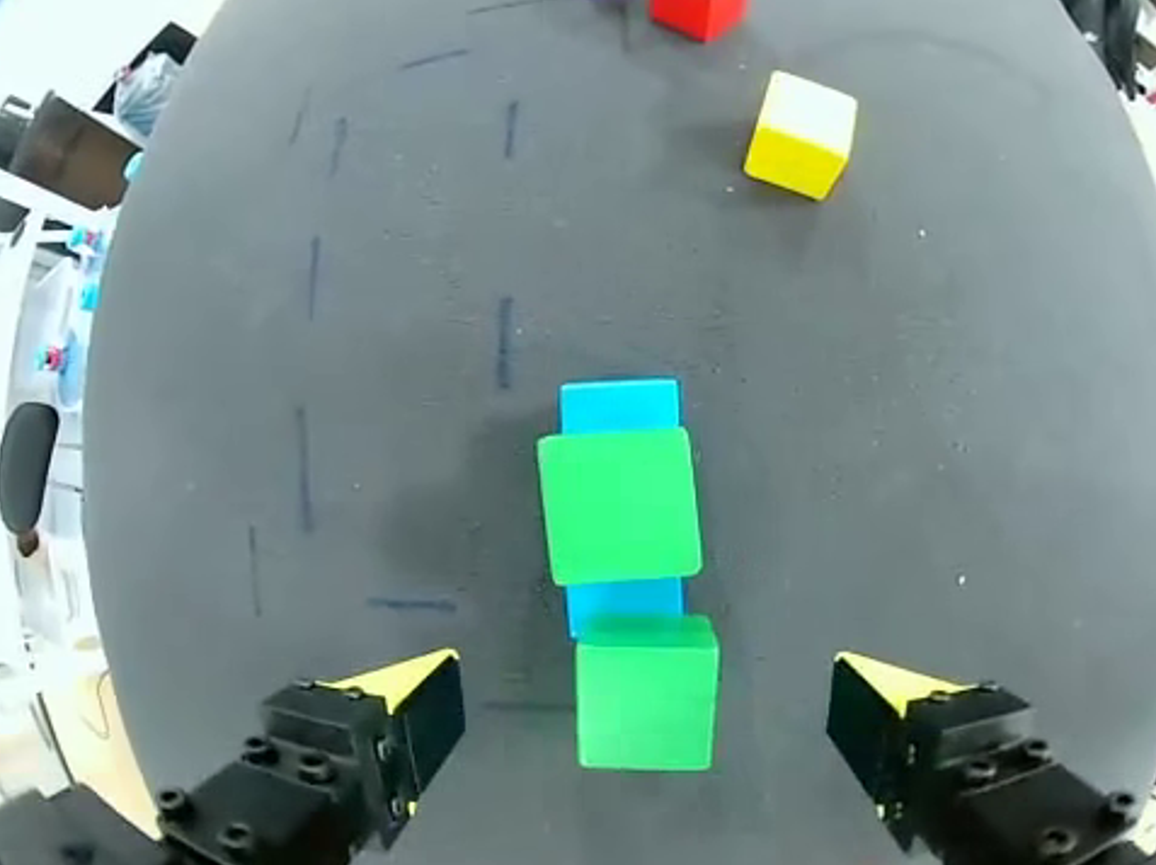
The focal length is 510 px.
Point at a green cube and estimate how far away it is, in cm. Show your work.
Position in the image: (616, 493)
Edge pixels: (547, 511), (694, 499)
Apparent size = √((694 - 547)² + (511 - 499)²) = 147 px
Actual size ≈ 2.9 cm
Depth = focal length × actual size / apparent size = 510 × 2.9 / 147 = 10.1 cm
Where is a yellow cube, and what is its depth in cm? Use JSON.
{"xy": [800, 146], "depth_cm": 13.2}
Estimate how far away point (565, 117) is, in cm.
16.0
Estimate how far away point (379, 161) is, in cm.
16.0
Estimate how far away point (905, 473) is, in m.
0.158
